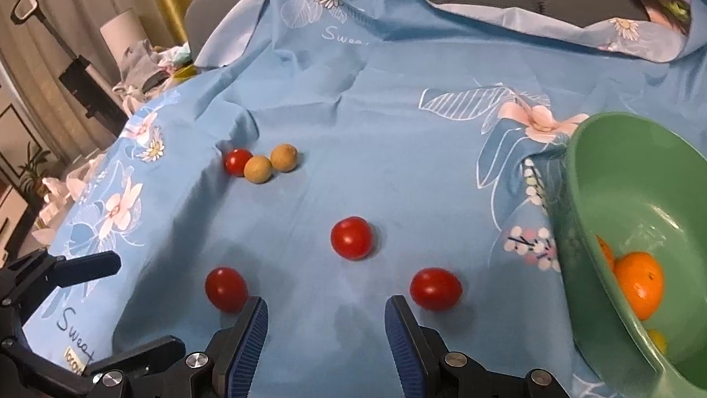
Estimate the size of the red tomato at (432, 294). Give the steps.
Actual size ≈ 2.5 cm
Edges: (426, 309), (444, 269)
Apparent size = √((444 - 426)² + (309 - 269)²) = 44 px
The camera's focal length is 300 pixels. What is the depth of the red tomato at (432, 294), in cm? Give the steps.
Distance = focal length × actual size / apparent size = 300 × 2.5 / 44 = 17.0 cm
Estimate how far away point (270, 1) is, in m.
0.457
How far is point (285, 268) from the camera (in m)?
0.215
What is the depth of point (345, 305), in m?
0.187
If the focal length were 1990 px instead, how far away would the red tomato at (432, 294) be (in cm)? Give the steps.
Distance = focal length × actual size / apparent size = 1990 × 2.5 / 44 = 113.1 cm
